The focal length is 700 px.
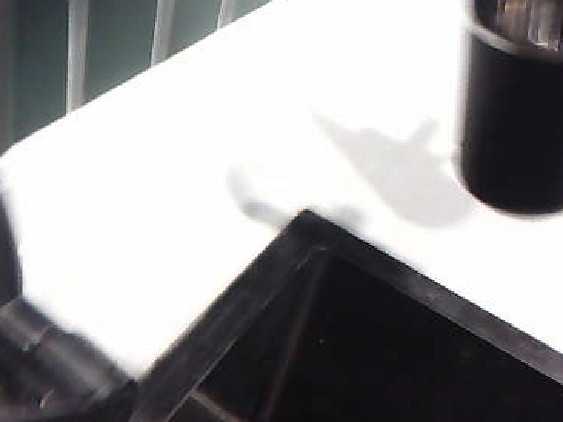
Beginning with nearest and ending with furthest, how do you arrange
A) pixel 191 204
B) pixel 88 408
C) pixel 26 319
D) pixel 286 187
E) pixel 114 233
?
1. pixel 88 408
2. pixel 26 319
3. pixel 114 233
4. pixel 191 204
5. pixel 286 187

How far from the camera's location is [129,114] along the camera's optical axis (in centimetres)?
42.7

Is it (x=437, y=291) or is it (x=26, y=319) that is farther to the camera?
(x=437, y=291)

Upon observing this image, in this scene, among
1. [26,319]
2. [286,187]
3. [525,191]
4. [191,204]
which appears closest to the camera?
[26,319]

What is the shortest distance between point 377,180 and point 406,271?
94 millimetres

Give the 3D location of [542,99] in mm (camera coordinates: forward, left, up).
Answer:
(323, -118, 50)

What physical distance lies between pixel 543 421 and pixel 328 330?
14.1cm

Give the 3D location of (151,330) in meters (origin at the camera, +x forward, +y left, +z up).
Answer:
(0.369, 0.069, -0.064)

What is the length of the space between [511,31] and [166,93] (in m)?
0.214

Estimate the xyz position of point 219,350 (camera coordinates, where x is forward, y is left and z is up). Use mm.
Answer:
(365, 33, -74)

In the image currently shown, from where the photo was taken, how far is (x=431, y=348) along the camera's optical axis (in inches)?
17.28

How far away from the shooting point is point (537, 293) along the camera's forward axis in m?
0.465

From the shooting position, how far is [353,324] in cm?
46.0

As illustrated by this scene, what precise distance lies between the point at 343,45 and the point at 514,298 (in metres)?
0.300

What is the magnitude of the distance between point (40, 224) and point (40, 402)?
7.41 inches

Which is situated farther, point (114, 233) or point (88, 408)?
point (114, 233)

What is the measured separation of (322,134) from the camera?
0.540 meters

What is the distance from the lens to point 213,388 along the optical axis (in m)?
0.375

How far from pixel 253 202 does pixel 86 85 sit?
0.132 meters

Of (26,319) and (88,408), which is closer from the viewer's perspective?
(88,408)

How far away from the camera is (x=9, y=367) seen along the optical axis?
238 millimetres

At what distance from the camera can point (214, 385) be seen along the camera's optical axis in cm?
37.5

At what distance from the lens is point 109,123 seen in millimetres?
413
